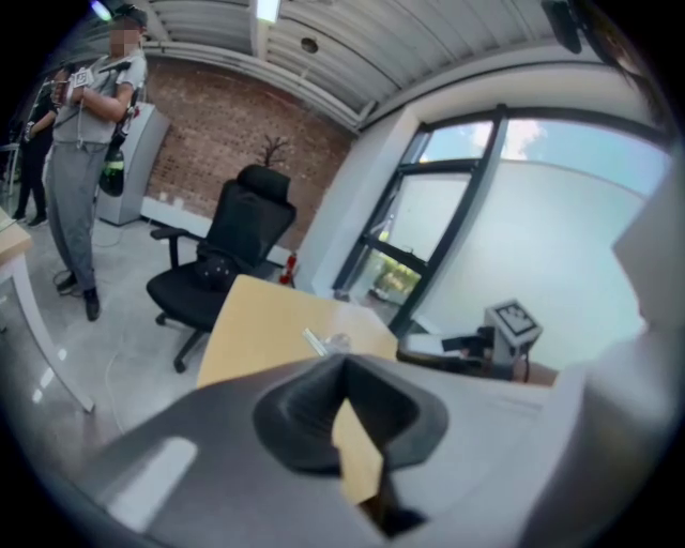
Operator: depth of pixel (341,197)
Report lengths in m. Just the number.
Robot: 1.8
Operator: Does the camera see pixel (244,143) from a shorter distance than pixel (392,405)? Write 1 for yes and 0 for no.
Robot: 0
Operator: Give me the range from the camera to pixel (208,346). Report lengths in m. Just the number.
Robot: 0.2
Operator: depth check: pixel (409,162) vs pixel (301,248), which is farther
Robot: pixel (301,248)
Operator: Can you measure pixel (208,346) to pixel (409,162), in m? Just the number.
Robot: 2.1
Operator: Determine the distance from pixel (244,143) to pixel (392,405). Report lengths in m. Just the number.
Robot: 2.9
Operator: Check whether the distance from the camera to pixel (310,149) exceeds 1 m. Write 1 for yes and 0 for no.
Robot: 1
